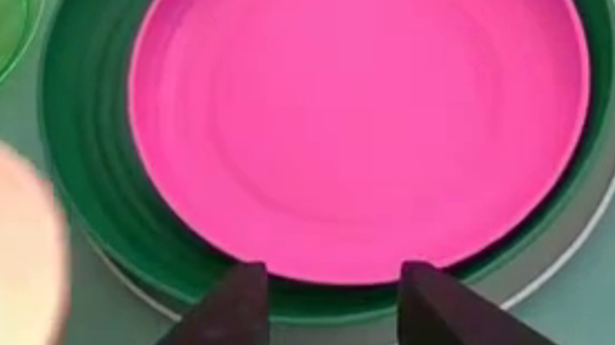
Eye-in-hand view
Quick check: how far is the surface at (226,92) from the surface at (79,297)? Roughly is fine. about 11 centimetres
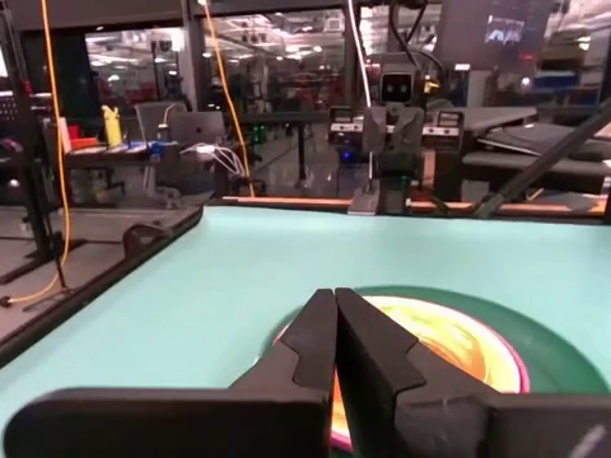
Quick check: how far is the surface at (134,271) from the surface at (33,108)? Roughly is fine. about 202 centimetres
